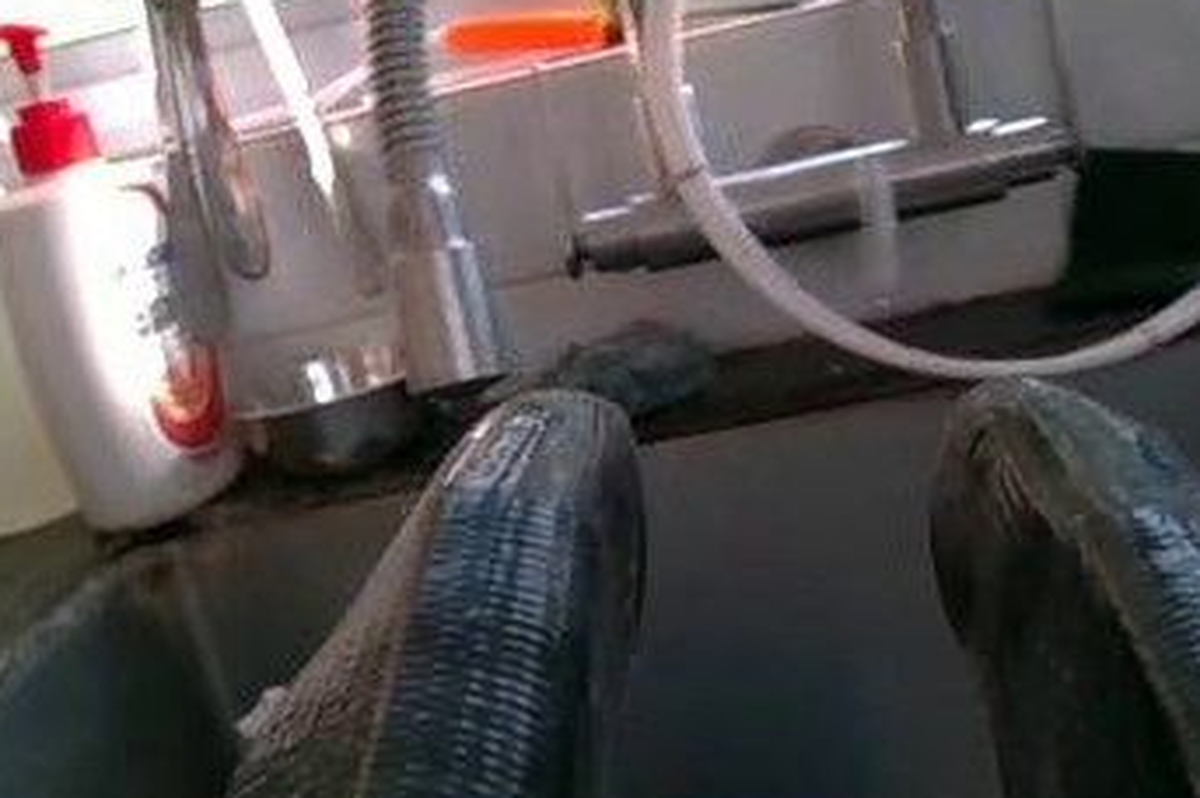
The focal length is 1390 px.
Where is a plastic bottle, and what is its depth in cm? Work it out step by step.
Location: (131, 397)
Opposite edges: (4, 27), (174, 516)
Size in the image = √((174 − 4)² + (516 − 27)²) = 518 px
Actual size ≈ 19.1 cm
Depth = focal length × actual size ÷ size in the image = 1390 × 19.1 ÷ 518 = 51.3 cm
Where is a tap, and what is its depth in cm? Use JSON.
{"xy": [442, 285], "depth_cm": 33.1}
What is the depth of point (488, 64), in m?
0.587
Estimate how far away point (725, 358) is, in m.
0.536
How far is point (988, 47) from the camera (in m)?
0.509
